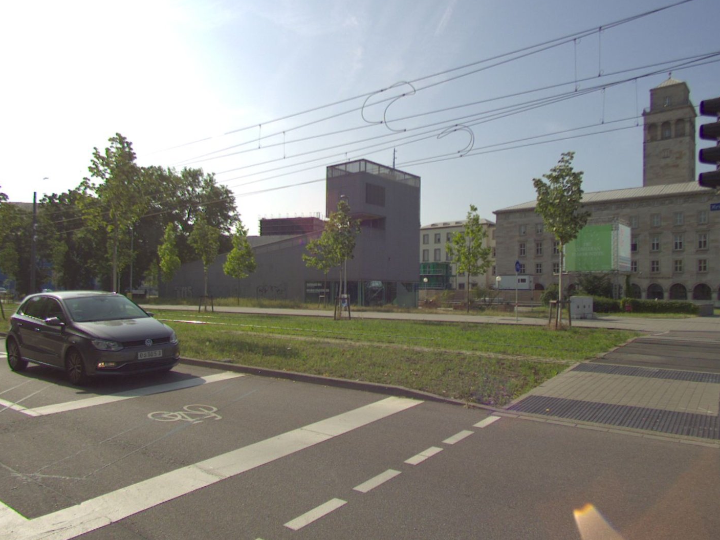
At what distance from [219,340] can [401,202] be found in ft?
132

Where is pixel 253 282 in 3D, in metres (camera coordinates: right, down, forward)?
(-11.94, 1.38, 56.45)

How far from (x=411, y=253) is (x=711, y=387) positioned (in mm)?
45815

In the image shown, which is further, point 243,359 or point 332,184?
point 332,184

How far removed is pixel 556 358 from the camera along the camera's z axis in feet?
32.2

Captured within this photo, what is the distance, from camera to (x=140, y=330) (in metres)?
8.04

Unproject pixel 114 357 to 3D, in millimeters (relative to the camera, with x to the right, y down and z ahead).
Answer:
(-3679, 1271, 7502)

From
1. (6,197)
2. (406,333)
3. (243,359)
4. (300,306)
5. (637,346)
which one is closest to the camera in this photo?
(243,359)

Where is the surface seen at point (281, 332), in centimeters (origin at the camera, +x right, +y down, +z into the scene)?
(-247, 189, 1580)

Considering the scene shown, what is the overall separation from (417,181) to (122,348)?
1896 inches

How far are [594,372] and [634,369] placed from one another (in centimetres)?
68

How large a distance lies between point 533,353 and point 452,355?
6.31ft

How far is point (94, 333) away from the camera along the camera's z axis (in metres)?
7.70

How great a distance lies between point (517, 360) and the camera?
949 centimetres

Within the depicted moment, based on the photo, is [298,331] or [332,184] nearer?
[298,331]

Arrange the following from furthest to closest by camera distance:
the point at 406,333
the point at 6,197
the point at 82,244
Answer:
the point at 82,244 → the point at 6,197 → the point at 406,333

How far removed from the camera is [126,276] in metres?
66.4

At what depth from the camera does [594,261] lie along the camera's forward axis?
49151 millimetres

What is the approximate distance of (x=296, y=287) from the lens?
51963 mm

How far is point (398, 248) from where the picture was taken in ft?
167

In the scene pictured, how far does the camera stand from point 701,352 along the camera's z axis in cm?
1159

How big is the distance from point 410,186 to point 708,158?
47365 mm

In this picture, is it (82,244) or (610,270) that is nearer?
(610,270)
